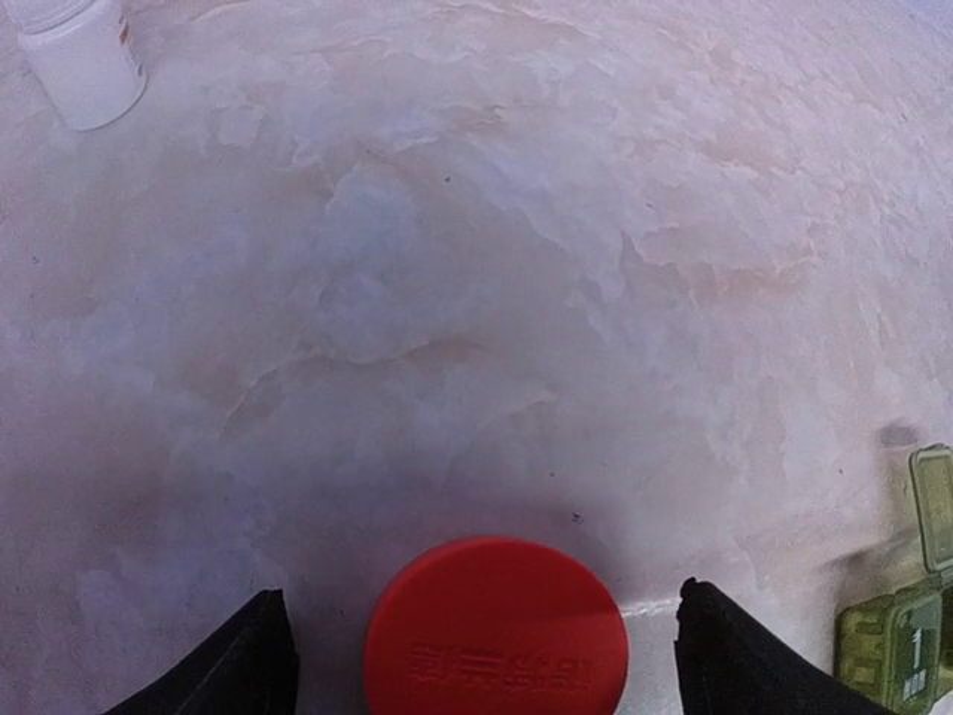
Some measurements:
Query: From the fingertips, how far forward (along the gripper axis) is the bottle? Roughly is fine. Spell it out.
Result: Six centimetres.
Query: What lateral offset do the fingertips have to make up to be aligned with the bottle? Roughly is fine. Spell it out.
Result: Eleven centimetres left.
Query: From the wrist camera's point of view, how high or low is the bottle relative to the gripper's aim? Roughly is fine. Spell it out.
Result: Twelve centimetres up.
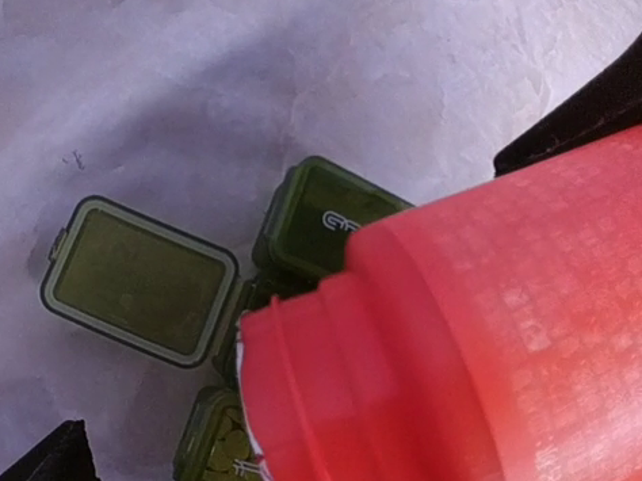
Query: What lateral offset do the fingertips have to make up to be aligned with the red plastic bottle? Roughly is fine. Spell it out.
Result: Two centimetres right.
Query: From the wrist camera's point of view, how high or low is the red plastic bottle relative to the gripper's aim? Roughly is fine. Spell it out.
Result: Six centimetres up.
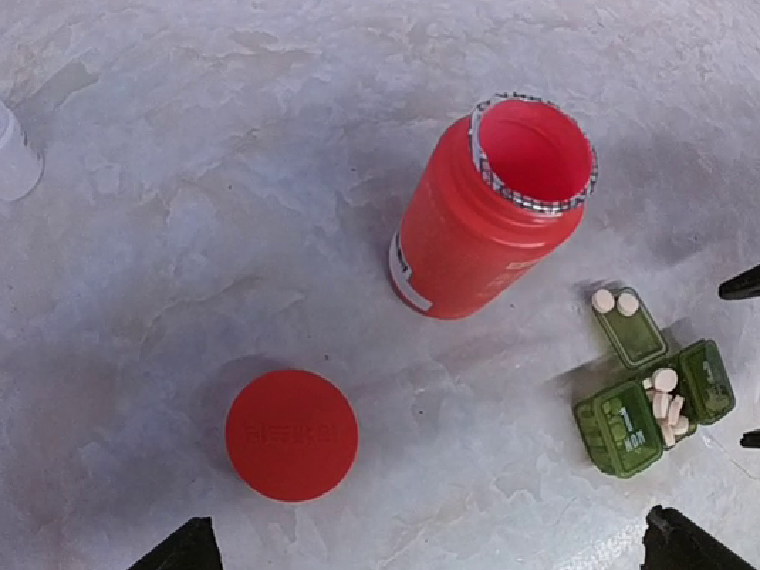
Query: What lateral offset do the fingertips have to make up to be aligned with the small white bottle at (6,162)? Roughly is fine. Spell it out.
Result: Nineteen centimetres left.
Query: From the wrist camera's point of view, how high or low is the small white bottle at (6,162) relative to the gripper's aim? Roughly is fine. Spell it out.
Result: Seven centimetres up.
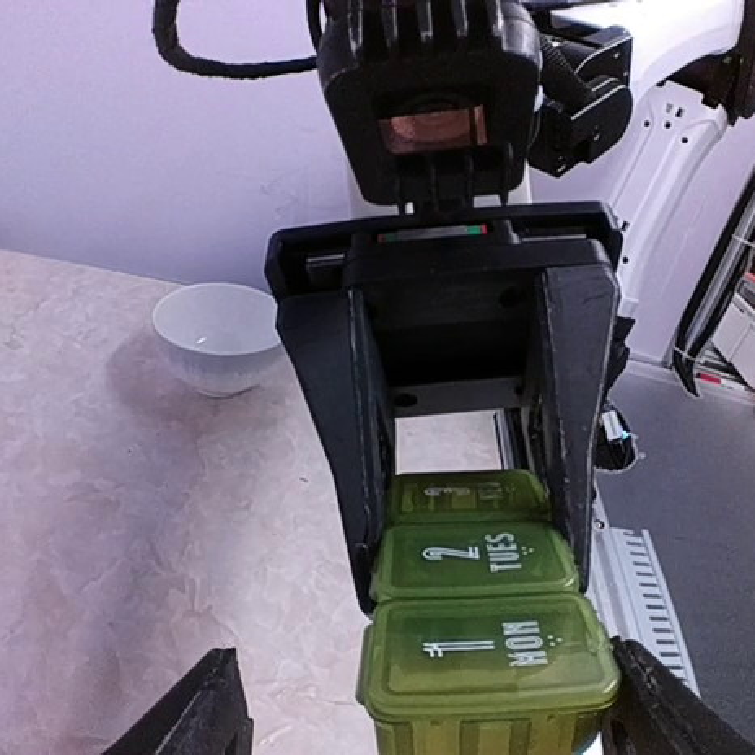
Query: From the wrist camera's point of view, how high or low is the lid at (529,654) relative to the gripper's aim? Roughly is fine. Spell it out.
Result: One centimetre up.
